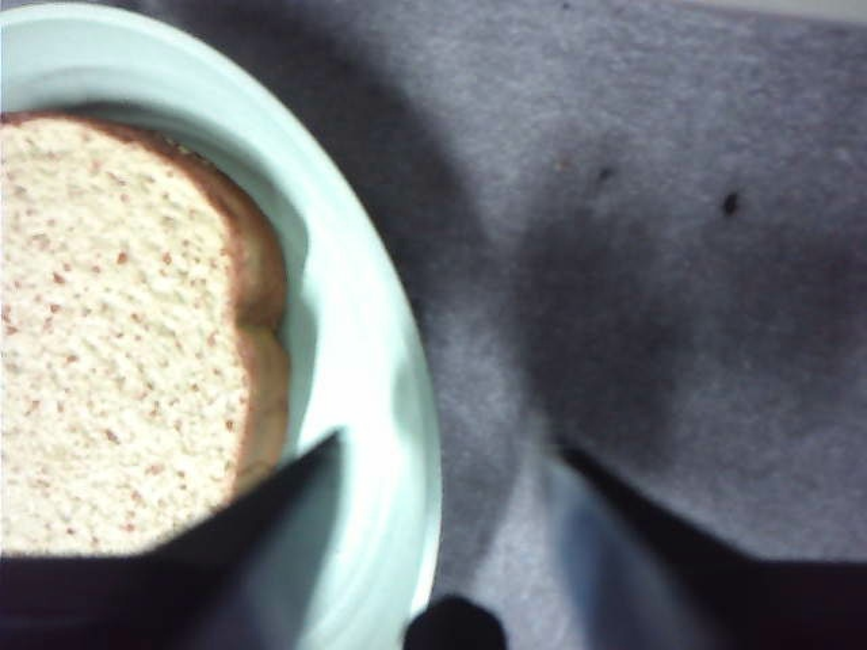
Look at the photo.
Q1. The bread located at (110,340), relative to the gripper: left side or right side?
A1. left

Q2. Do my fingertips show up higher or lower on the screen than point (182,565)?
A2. higher

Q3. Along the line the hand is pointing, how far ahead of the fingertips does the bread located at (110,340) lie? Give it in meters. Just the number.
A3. 0.025

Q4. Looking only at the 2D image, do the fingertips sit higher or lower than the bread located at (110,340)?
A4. lower

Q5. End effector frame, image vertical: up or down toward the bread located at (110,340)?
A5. up

